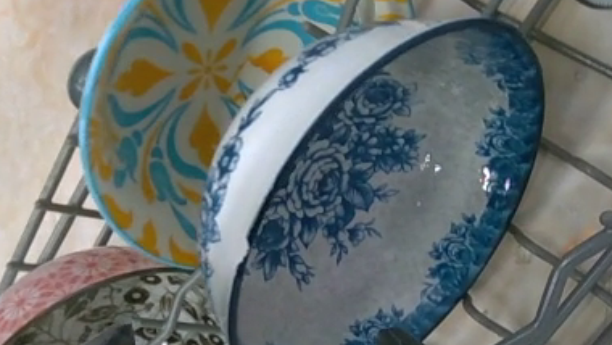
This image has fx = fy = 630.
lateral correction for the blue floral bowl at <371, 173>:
Right 3.9 cm
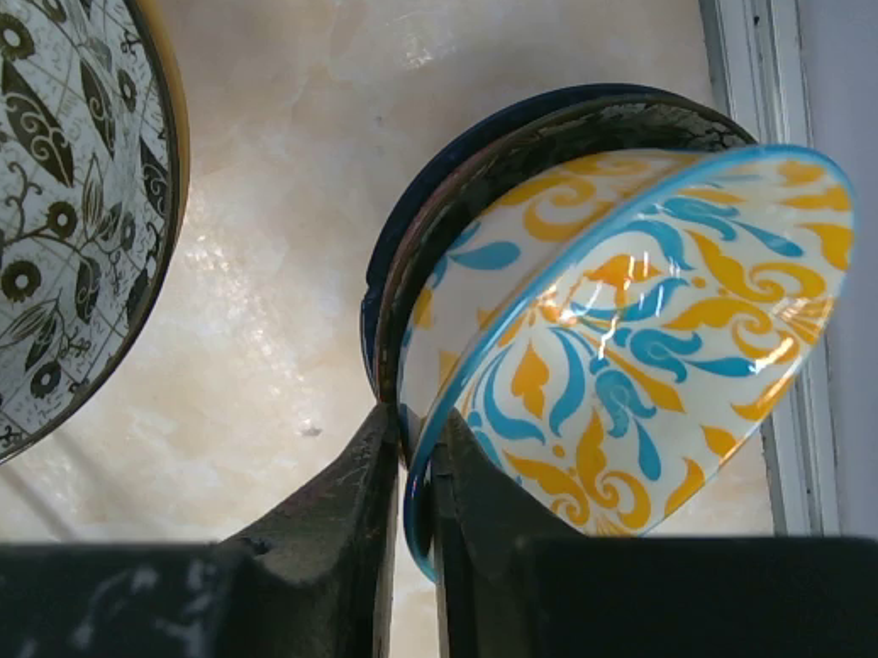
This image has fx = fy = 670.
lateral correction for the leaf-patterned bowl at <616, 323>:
Right 5.3 cm
